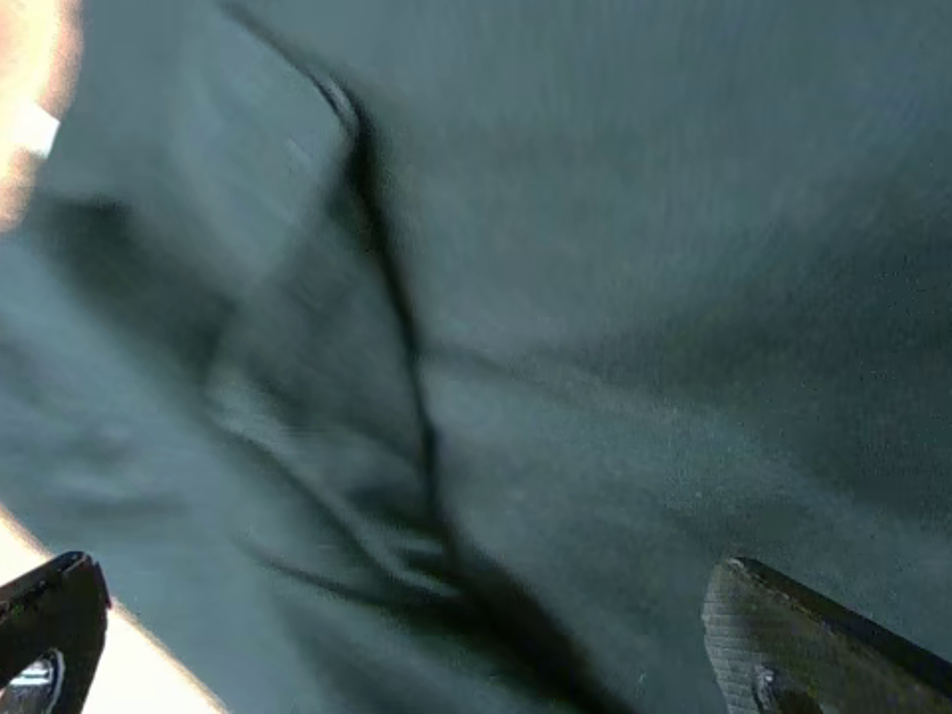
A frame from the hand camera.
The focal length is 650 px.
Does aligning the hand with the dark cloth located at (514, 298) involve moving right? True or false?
true
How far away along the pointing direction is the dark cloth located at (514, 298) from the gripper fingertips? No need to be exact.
3 in
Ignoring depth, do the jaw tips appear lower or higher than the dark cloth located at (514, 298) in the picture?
lower
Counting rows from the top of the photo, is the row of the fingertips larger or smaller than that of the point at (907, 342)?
larger
